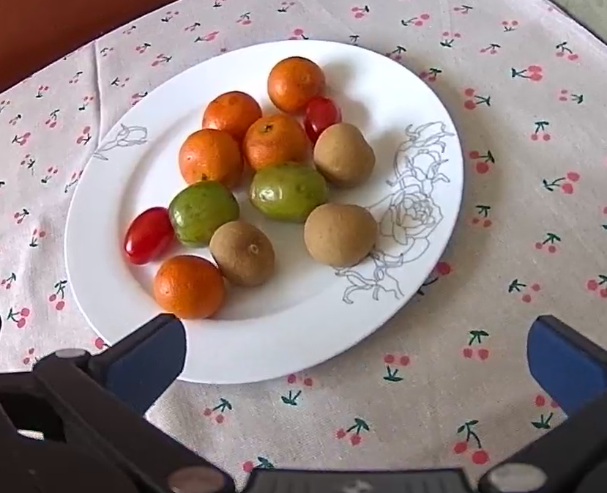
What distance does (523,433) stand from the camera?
17.8cm

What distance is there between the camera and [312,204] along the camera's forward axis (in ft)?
0.772

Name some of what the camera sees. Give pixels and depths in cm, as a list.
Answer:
- white plate [422, 109]: 25.7 cm

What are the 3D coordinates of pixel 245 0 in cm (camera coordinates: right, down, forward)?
(-4.5, -17.9, 37.1)

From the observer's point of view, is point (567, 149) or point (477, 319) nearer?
point (477, 319)

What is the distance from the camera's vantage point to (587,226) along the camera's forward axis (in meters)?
0.215

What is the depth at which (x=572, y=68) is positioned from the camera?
0.852 ft

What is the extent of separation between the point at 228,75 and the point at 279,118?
0.238 feet

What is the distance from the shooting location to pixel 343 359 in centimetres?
21.4

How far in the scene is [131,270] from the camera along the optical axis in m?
0.254

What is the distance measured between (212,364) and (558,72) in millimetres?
229

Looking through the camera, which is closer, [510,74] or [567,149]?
[567,149]

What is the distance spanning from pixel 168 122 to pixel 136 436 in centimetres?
25.8

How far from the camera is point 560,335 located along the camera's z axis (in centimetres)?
11.0

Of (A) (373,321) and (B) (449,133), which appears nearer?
(A) (373,321)

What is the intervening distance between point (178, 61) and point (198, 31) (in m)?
0.035

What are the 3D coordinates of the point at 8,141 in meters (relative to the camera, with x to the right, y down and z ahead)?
(-0.220, -0.071, 0.357)

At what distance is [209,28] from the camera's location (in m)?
0.359
